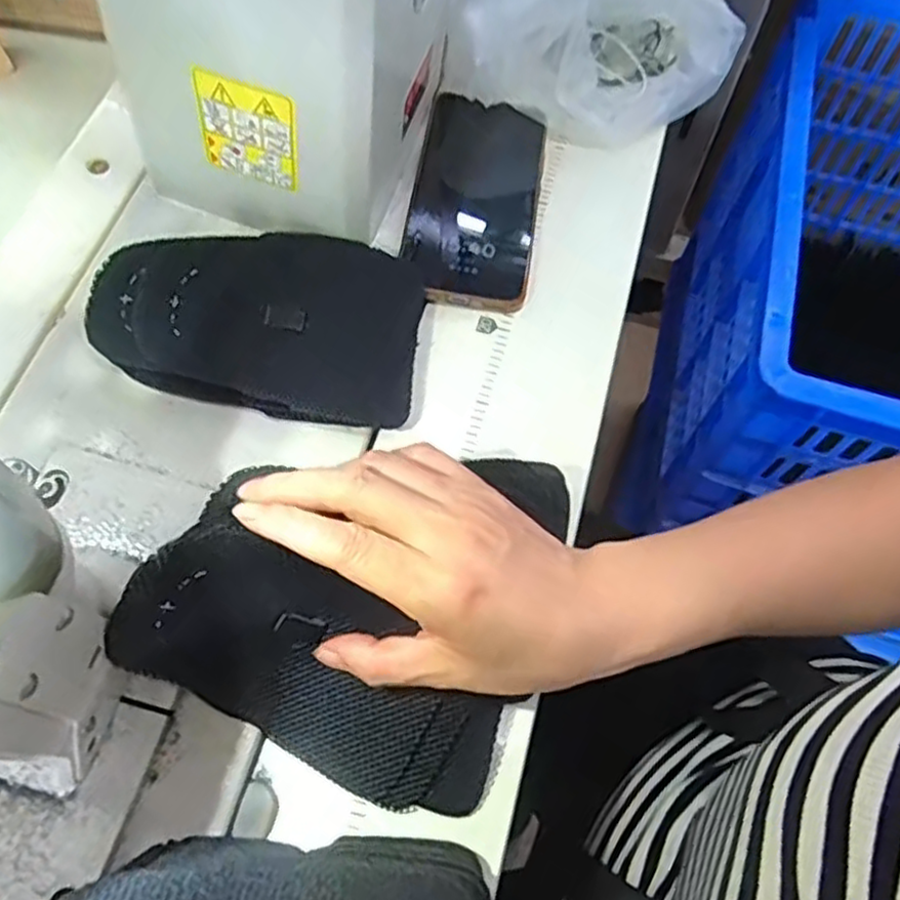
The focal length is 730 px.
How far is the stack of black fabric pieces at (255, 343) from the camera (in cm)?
38.8
